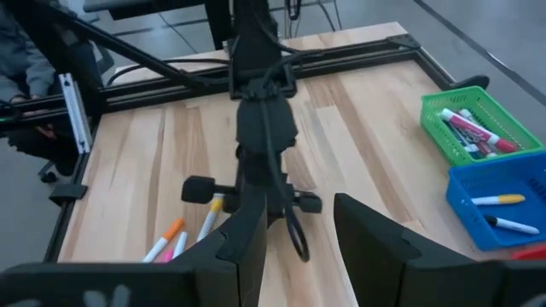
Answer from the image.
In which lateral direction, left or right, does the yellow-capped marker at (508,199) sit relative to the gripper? For the yellow-capped marker at (508,199), it's right.
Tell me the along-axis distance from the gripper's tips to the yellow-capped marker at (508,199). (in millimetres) 255 millimetres from the fingertips.
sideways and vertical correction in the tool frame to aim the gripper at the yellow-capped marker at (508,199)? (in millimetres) It's 329 millimetres to the right and 143 millimetres down.
